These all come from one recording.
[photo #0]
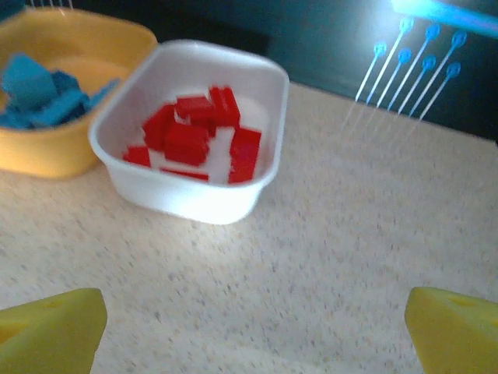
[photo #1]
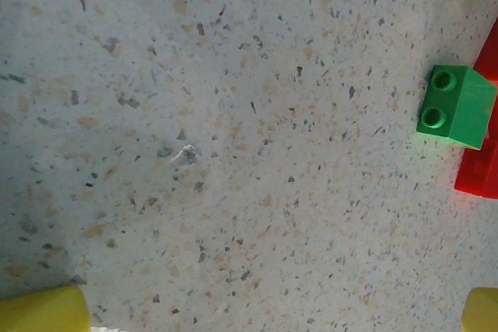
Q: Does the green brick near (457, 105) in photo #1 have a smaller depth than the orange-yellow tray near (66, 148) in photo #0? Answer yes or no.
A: yes
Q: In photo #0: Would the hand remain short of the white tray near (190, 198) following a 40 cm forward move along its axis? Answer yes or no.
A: no
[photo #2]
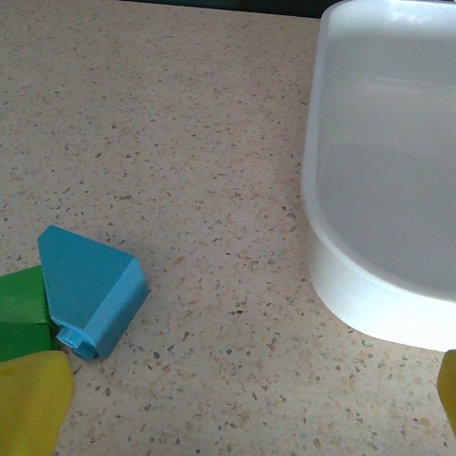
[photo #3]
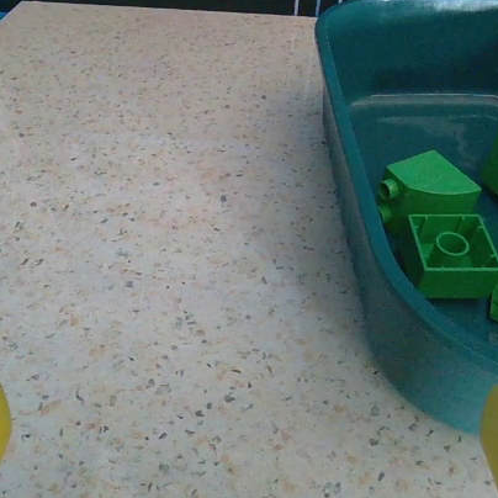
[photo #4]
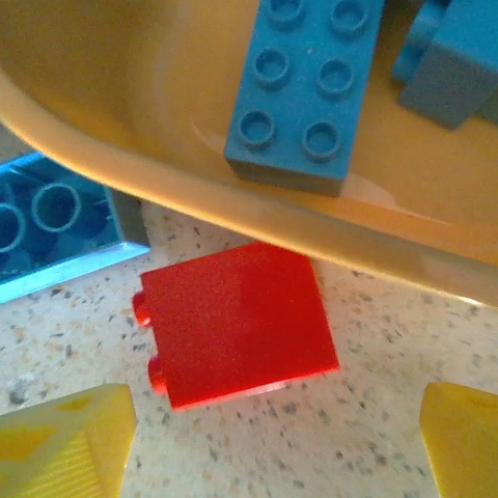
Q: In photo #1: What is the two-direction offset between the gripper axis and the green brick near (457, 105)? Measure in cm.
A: right: 7.8 / up: 2.2
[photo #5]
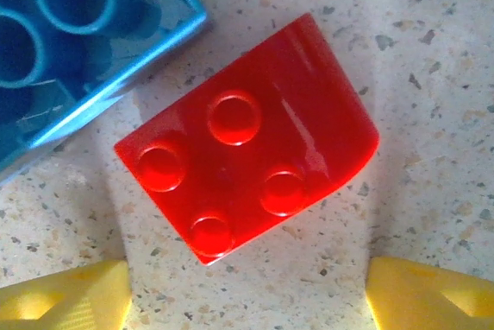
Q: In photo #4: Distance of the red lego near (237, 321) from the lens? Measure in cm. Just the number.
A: 8.9
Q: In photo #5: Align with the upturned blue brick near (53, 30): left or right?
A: left
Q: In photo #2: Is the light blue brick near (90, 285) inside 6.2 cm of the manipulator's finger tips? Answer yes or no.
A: no
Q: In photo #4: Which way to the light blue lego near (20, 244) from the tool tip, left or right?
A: left
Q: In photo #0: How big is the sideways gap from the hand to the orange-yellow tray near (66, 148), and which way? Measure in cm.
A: left: 15.9
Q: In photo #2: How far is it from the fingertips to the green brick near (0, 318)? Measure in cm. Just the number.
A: 13.0
